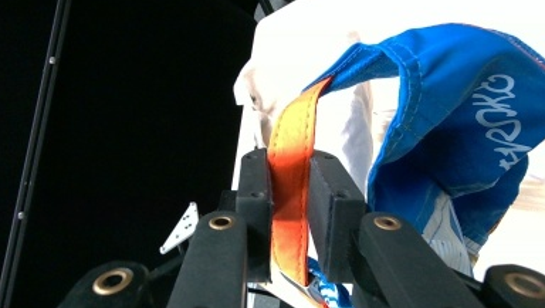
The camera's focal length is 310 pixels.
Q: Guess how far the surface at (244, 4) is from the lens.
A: 160.3 cm.
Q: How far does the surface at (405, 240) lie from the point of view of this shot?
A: 6.6 cm.
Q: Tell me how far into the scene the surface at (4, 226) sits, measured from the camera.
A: 95.5 cm.
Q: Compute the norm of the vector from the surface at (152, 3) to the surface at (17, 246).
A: 102.6 cm.
